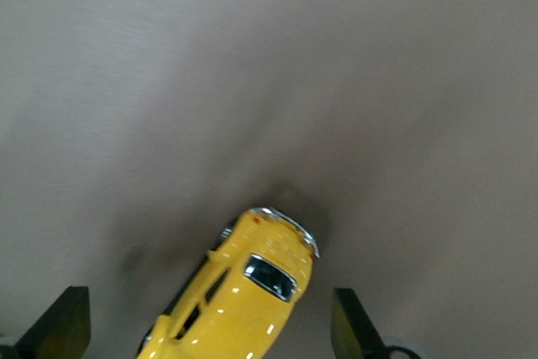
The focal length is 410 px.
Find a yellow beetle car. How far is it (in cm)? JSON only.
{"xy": [231, 309], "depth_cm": 15.7}
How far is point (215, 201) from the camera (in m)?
0.194
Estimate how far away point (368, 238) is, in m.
0.203
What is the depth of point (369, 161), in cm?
19.6
